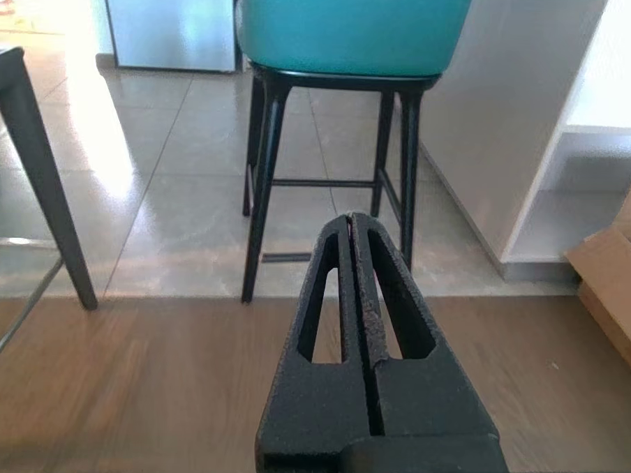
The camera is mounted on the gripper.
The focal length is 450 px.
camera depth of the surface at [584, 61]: 85.2 centimetres
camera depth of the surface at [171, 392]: 89.6 centimetres
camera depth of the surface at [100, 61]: 246.0 centimetres
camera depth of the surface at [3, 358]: 92.5 centimetres
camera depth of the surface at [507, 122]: 111.8 centimetres
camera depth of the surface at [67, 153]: 164.2 centimetres
